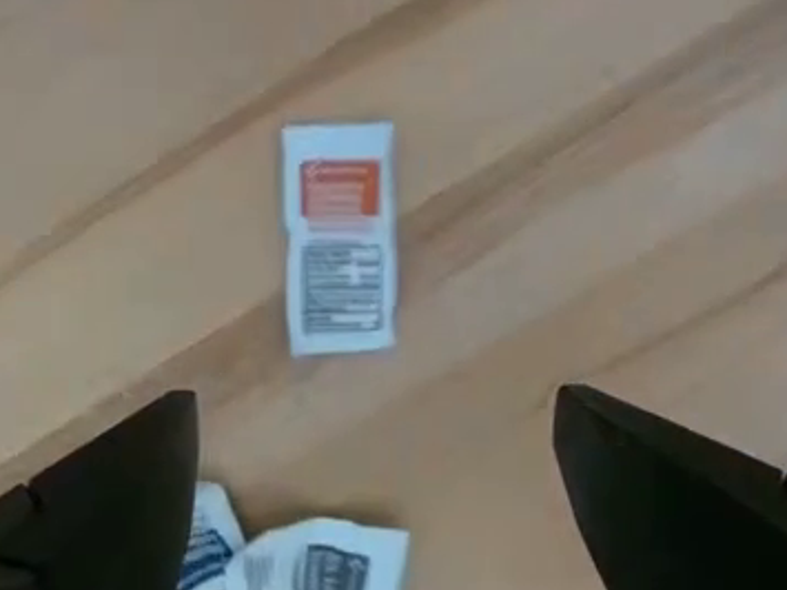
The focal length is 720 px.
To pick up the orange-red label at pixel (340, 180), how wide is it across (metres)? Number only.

0.020

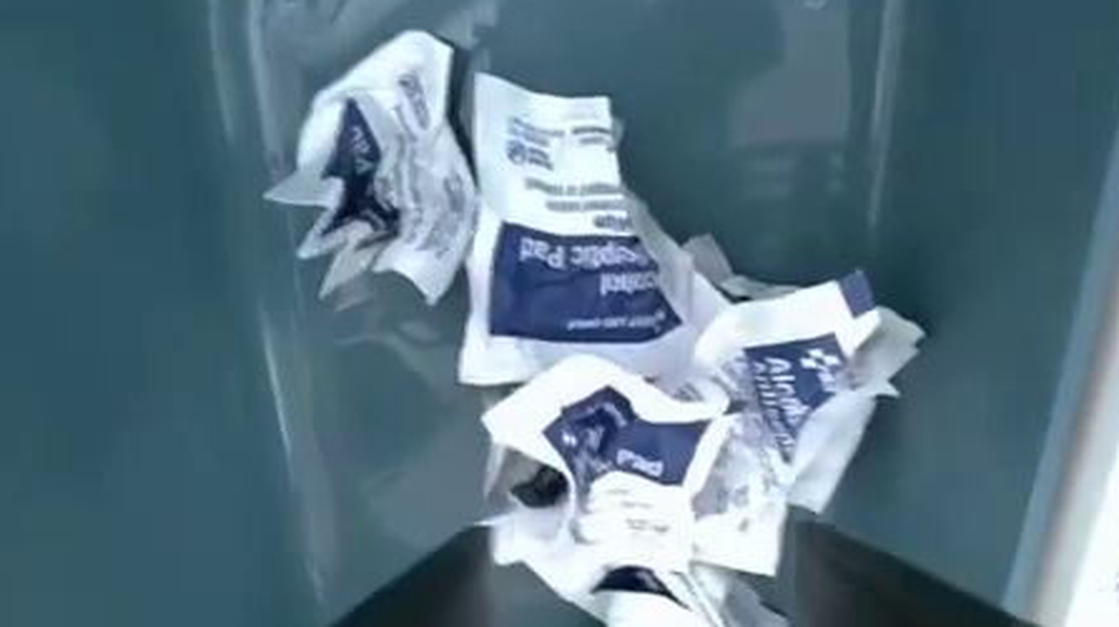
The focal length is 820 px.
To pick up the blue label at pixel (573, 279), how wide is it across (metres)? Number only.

0.016

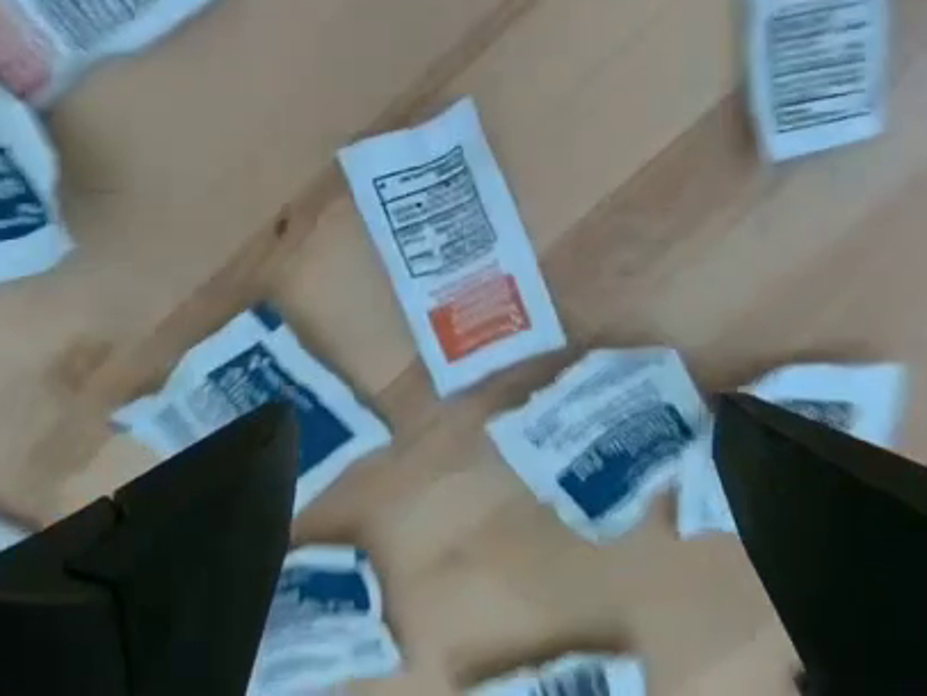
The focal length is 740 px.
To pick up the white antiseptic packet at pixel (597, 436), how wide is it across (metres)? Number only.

0.047

